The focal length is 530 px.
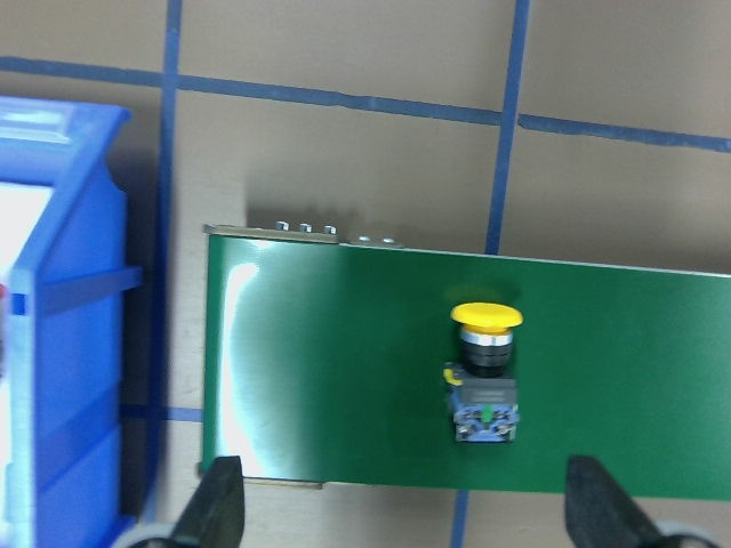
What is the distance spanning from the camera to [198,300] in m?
0.387

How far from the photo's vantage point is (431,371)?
331 millimetres

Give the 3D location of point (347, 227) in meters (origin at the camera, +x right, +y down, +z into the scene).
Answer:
(-0.015, -0.035, 0.385)

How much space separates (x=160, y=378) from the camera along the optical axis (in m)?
0.393

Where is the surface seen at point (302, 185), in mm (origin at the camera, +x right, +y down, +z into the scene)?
(-48, -65, 381)

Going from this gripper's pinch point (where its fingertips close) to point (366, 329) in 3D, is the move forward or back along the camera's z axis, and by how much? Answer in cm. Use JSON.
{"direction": "forward", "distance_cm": 16.6}

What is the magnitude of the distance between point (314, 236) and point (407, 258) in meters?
0.057

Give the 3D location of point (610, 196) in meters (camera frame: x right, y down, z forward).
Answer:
(0.179, -0.059, 0.391)

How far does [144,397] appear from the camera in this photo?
394mm

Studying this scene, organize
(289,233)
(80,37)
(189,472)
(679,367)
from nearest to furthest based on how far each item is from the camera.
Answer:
(289,233)
(679,367)
(80,37)
(189,472)

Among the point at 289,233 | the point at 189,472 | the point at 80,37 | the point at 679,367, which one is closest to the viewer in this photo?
the point at 289,233

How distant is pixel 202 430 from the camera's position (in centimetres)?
33.0

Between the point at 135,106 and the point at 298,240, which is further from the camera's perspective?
the point at 135,106

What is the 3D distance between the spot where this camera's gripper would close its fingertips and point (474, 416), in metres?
0.169

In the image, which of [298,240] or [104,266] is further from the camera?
[104,266]

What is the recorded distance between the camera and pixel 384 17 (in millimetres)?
369

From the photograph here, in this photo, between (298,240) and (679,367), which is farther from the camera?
(679,367)

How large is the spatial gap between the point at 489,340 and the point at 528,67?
0.658 feet

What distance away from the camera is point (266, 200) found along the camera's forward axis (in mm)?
381

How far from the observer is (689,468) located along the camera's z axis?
1.129 feet

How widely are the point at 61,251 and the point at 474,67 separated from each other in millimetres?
290

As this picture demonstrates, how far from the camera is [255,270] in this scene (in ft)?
1.042

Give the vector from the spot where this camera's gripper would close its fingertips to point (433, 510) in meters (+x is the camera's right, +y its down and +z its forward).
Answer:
(0.039, 0.127, 0.255)

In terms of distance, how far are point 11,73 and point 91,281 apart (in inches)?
6.93

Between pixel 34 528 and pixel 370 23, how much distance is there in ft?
1.196

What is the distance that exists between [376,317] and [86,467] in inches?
8.32

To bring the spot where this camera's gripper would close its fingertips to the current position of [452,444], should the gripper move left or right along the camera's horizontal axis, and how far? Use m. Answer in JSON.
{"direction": "right", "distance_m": 0.041}
